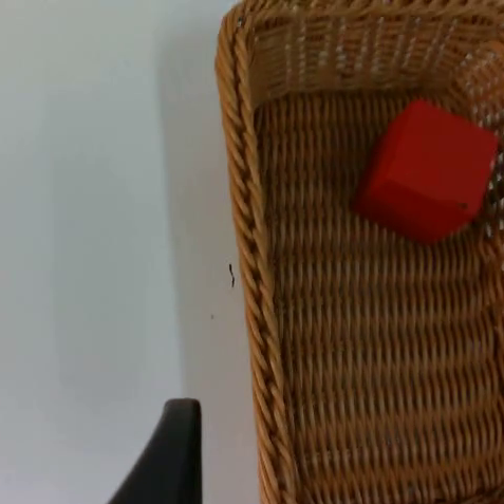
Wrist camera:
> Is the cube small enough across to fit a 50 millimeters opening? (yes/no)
no
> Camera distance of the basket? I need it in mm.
366
